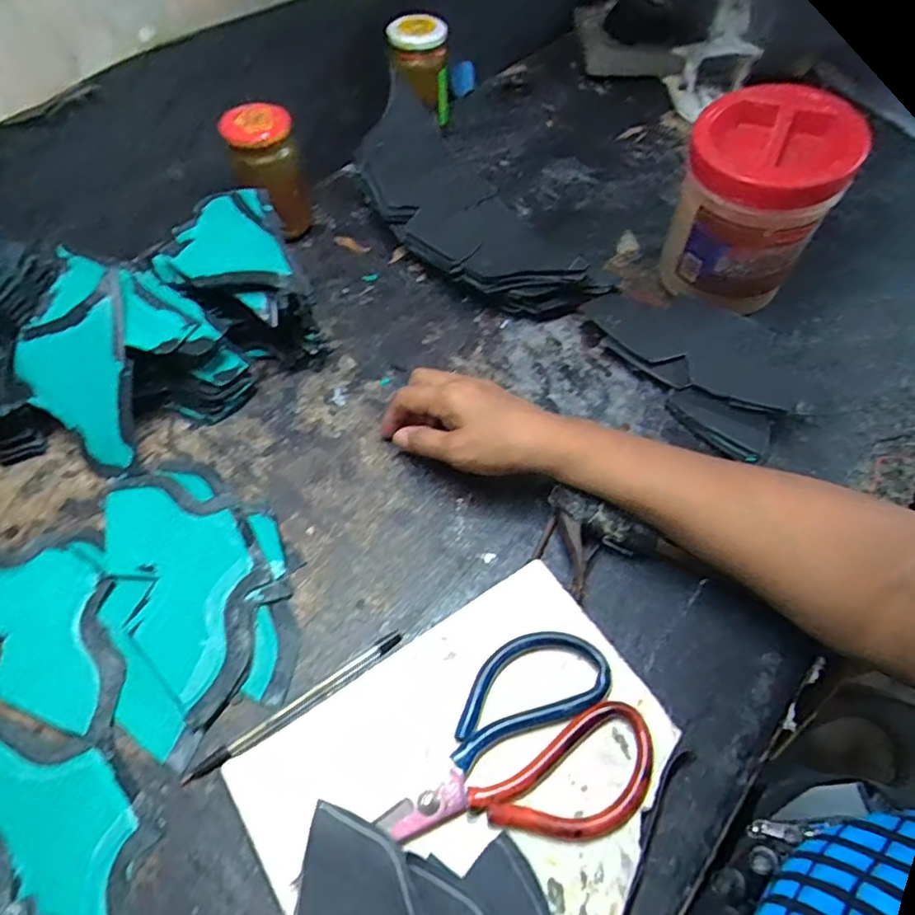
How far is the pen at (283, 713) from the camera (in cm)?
36.5
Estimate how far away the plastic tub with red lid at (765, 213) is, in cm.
49.5
